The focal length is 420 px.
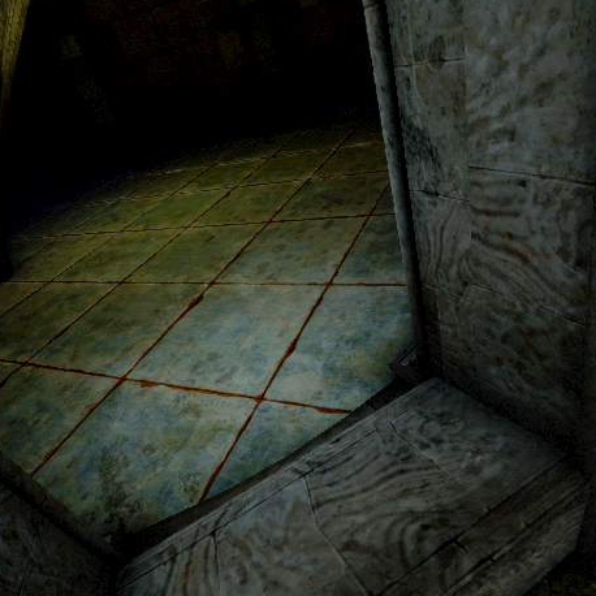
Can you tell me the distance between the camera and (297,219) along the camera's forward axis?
4.31 metres

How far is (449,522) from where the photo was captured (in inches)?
50.6

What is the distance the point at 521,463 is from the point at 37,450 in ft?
8.60

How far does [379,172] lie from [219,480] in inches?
151

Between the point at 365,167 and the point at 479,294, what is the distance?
404 centimetres

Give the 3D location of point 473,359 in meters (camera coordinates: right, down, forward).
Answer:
(0.66, 0.23, 1.51)

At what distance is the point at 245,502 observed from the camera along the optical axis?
5.12ft

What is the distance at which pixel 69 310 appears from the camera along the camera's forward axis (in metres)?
4.03

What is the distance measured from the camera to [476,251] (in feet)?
4.05

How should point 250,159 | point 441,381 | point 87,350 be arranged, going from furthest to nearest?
point 250,159 → point 87,350 → point 441,381

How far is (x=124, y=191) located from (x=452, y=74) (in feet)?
23.3

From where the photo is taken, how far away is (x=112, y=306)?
3.85m

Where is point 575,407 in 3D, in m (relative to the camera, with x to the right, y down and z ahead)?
(0.86, 0.34, 1.21)

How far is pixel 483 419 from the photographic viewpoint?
1547 millimetres

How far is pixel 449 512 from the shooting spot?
51.6 inches

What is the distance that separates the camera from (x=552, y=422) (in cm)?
133

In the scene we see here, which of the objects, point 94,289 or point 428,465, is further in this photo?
point 94,289

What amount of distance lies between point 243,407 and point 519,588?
1503 mm

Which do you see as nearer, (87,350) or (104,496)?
(104,496)

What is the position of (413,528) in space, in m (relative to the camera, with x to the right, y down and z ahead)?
(0.38, 0.75, 1.30)

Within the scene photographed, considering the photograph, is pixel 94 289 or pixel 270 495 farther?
pixel 94 289

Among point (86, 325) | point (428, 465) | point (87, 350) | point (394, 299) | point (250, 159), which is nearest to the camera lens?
point (428, 465)

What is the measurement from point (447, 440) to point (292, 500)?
0.62m
